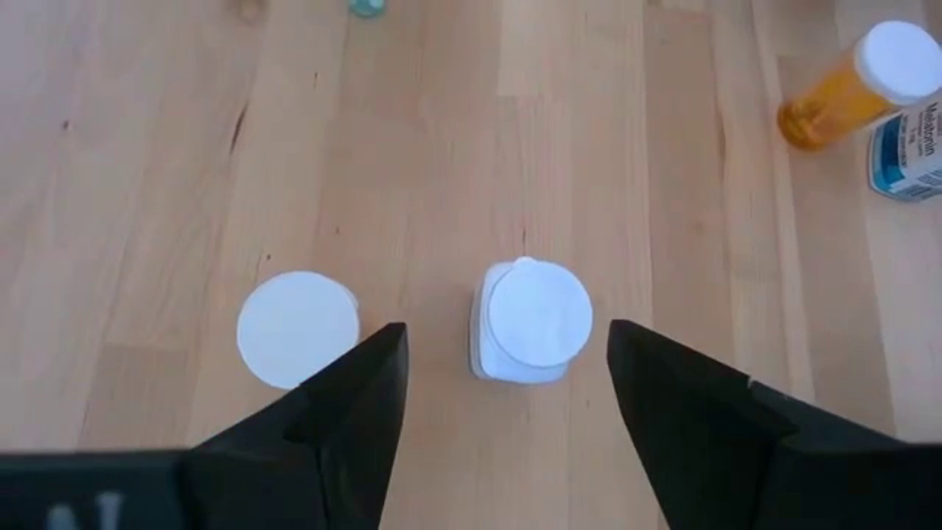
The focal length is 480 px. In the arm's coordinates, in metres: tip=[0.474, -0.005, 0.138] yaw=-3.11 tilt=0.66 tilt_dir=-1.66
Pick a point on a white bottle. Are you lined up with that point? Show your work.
White bottle: at (532, 324)
Where the gripper would land if it went straight down: (477, 369)
Error right in the picture ≈ 0.017 m
Error up in the picture ≈ 0.014 m
Picture right, in the arm's axes = (cos(yaw), sin(yaw)) = (cos(-3.11), sin(-3.11)) = (-1.000, -0.032)
Picture up, in the arm's axes = (-sin(yaw), cos(yaw)) = (0.032, -1.000)
Move = error right × picture right + error up × picture up = 0.017 × (-1.000, -0.032) + 0.014 × (0.032, -1.000) = (-0.017, -0.015) m
New position = tip + move = (0.474, -0.005) + (-0.017, -0.015) = (0.457, -0.020) m
Length of the move = √((-0.017)² + (-0.015)²) = 0.023 m
Lined up (within 0.02 m)? 0.023 ≥ 0.02, so no
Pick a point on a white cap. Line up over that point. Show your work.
White cap: at (296, 330)
Where the gripper would land if it went straight down: (477, 369)
Error right in the picture ≈ -0.071 m
Error up in the picture ≈ 0.013 m
Picture right, in the arm's axes = (cos(yaw), sin(yaw)) = (cos(-3.11), sin(-3.11)) = (-1.000, -0.032)
Picture up, in the arm's axes = (-sin(yaw), cos(yaw)) = (0.032, -1.000)
Move = error right × picture right + error up × picture up = -0.071 × (-1.000, -0.032) + 0.013 × (0.032, -1.000) = (0.071, -0.011) m
New position = tip + move = (0.474, -0.005) + (0.071, -0.011) = (0.545, -0.016) m
Length of the move = √(0.071² + (-0.011)²) = 0.072 m
Already lined up (within 0.02 m)? 0.072 ≥ 0.02, so no
